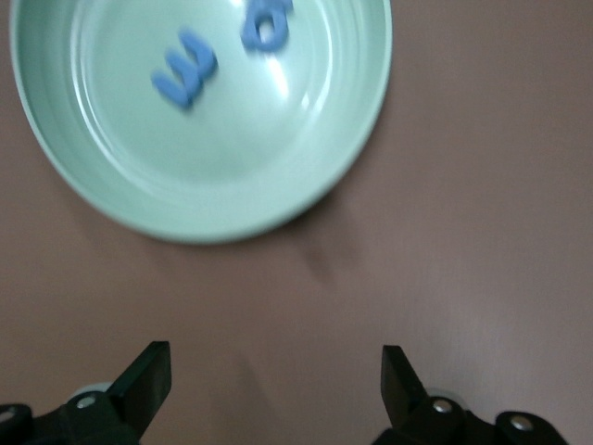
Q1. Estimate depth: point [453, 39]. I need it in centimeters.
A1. The camera is 20 cm from point [453, 39].

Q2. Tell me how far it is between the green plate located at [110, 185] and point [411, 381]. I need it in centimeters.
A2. 18 cm or so.

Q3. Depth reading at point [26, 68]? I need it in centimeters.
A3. 19 cm from the camera.

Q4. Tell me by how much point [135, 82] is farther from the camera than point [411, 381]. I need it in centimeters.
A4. 9 cm more distance.

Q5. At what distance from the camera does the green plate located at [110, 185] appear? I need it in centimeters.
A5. 20 cm, roughly.

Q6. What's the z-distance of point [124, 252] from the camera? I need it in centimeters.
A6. Somewhere near 22 cm.

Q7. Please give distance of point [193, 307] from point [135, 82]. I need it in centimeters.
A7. About 14 cm apart.

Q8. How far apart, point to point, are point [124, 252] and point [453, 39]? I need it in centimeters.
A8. 23 cm or so.

